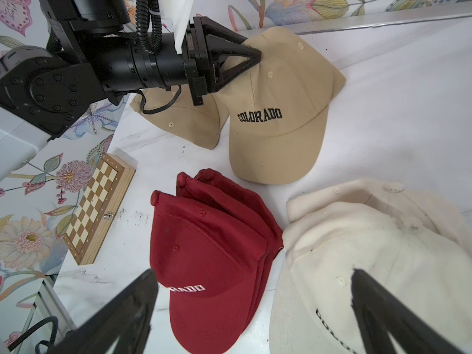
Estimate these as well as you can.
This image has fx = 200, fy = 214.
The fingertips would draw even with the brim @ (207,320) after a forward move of 3.9 in.
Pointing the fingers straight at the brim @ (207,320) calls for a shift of 2.6 in left and 8.4 in down.
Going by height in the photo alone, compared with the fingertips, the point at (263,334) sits lower.
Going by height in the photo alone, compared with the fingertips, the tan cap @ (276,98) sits higher.
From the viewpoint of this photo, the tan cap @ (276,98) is 11.1 in away.
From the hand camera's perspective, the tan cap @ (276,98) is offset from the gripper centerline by 1.8 in up.
